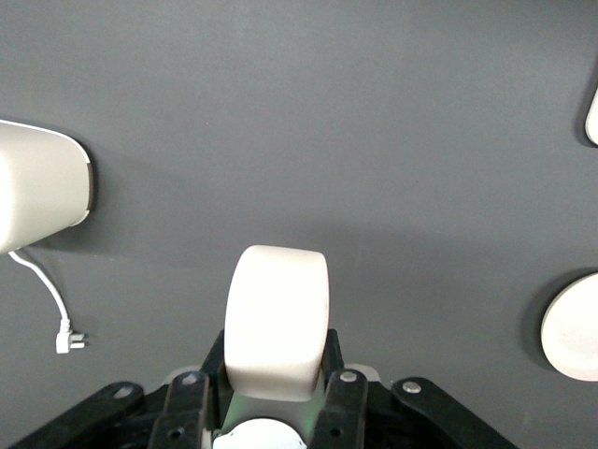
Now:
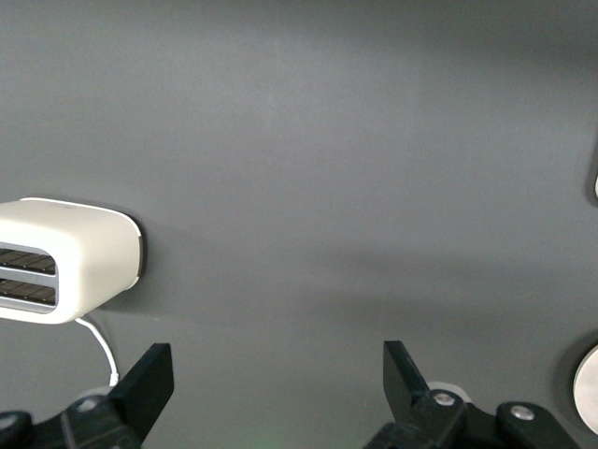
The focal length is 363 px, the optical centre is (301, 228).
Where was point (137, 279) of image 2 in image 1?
[87, 213]
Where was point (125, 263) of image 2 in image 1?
[70, 193]
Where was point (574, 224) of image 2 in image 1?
[560, 163]
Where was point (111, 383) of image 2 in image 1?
[62, 330]
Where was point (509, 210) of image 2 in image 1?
[497, 145]
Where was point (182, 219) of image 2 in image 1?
[139, 145]
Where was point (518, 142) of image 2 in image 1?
[513, 70]
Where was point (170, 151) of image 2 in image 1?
[123, 62]
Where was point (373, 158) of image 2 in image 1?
[357, 81]
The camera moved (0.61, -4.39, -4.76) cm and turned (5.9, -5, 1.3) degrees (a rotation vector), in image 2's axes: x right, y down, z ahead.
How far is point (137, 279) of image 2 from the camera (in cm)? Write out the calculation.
Same point in image 1: (87, 213)
Lens distortion: small
With the camera's turn undone = (87, 213) rotated by (-5.9, 5, -1.3) degrees = (128, 255)
Parallax in y = 255 - 279 = -24 px
Pixels from centre = 255 - 228 = 27 px
Depth = (focal length × move down - pixels from centre × move ahead) / parallax = (363 × (-4.39) - 27 × (-4.76)) / (-24) = (-1593.57 - (-128.52)) / (-24) = -1465.05 / (-24) = 61.0 cm
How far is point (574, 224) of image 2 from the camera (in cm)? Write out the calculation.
Same point in image 1: (560, 163)
Lens distortion: small
With the camera's turn undone = (560, 163) rotated by (-5.9, 5, -1.3) degrees = (606, 191)
Parallax in y = 191 - 224 = -33 px
Pixels from centre = 191 - 228 = -37 px
Depth = (focal length × move down - pixels from centre × move ahead) / parallax = (363 × (-4.39) - (-37) × (-4.76)) / (-33) = (-1593.57 - 176.12) / (-33) = -1769.69 / (-33) = 53.6 cm
